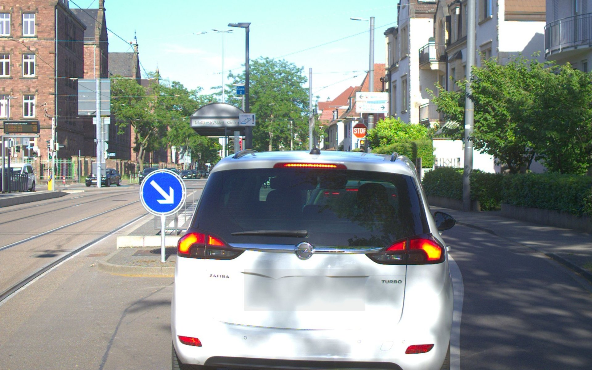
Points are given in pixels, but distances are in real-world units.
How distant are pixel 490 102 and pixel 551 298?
2194 centimetres

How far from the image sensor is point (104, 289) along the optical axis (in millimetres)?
13017

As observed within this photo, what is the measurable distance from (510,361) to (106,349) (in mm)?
3336

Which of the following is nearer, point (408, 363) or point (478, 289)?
point (408, 363)

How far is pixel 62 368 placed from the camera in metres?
7.98

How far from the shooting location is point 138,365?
8094 mm

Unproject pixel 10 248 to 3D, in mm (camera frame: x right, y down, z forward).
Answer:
(-5278, 1235, 19631)

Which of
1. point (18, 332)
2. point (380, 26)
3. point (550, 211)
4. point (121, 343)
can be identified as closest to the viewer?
point (121, 343)

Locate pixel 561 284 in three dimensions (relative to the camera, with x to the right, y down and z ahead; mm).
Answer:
(3690, 1412, 14557)

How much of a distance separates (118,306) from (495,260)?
8491 millimetres

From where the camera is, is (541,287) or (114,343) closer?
(114,343)

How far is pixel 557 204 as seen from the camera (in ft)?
86.6

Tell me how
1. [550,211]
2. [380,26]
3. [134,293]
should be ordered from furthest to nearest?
[380,26]
[550,211]
[134,293]

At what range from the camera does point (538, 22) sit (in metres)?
49.5

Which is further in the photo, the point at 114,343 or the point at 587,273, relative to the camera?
the point at 587,273

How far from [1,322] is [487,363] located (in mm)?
4770

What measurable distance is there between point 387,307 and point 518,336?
421 centimetres

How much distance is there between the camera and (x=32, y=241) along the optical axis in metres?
21.2

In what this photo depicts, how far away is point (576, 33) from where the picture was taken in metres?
38.6

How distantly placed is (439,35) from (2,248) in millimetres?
50658

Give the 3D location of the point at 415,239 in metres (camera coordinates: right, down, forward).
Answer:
(0.72, 0.34, 6.29)

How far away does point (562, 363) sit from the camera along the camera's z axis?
8685 mm

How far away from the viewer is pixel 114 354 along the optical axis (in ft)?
28.2
